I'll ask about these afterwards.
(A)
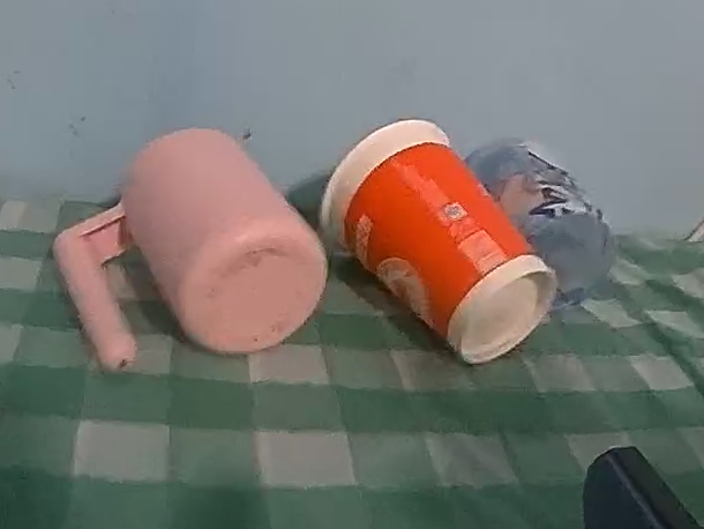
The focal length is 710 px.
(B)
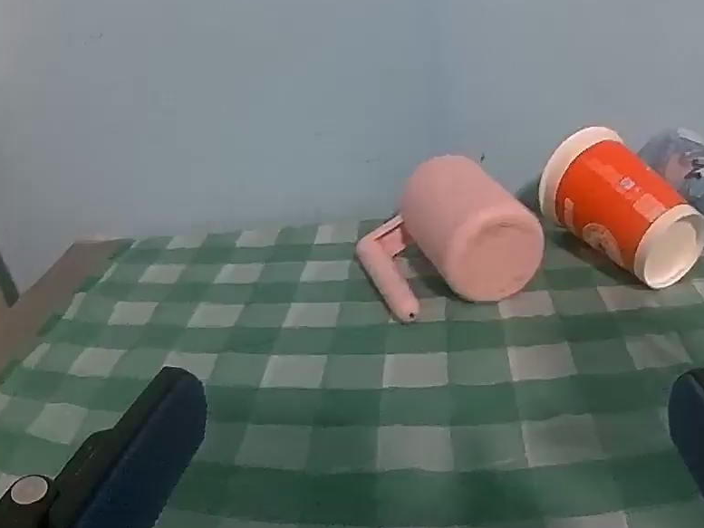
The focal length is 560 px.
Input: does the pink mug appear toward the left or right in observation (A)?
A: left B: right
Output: A
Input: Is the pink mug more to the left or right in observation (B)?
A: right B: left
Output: A
